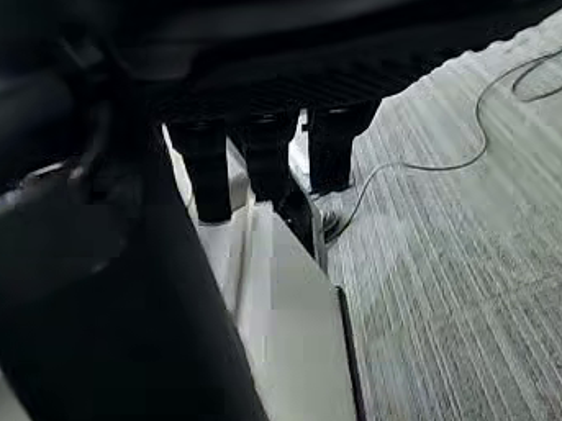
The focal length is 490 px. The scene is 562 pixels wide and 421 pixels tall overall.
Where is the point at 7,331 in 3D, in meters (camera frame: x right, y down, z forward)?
(-0.035, 0.015, 0.057)

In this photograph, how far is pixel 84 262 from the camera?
58 mm

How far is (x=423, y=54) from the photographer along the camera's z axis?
6.7 centimetres

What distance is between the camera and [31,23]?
2.00 inches

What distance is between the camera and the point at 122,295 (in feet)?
0.202

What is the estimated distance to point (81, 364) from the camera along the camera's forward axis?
61 millimetres

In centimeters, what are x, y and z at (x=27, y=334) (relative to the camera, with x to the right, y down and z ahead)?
(-3.2, 1.6, 5.7)

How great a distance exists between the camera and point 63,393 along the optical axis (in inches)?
2.47

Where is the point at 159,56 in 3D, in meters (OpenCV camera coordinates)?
(-0.014, -0.018, 0.058)

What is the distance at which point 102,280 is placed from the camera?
0.059m

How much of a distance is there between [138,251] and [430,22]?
4.3 cm

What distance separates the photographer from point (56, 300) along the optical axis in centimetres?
5.7

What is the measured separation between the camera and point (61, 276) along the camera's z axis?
5.6 cm

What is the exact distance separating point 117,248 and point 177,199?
0.051ft

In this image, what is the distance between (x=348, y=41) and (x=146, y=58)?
24 millimetres

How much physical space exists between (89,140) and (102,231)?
11 mm

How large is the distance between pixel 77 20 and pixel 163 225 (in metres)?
0.027
